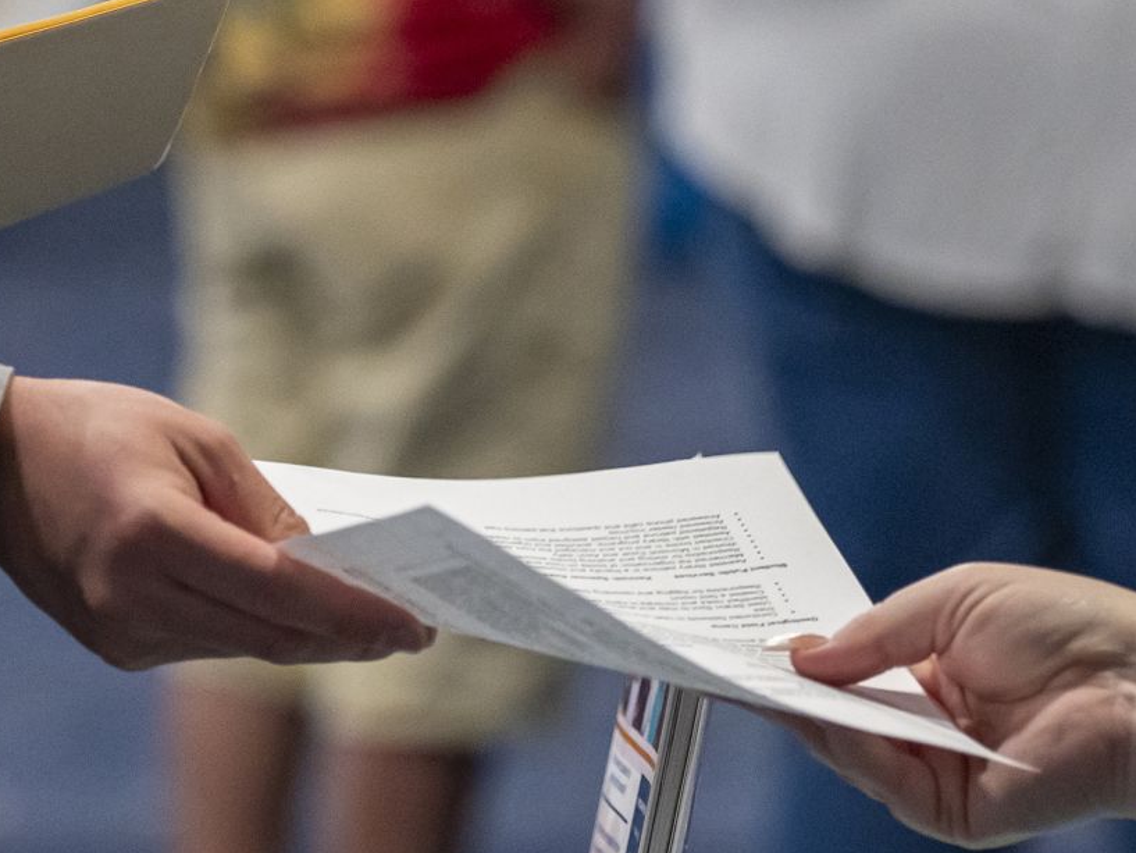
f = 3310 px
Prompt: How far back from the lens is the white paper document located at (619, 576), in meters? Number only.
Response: 0.841

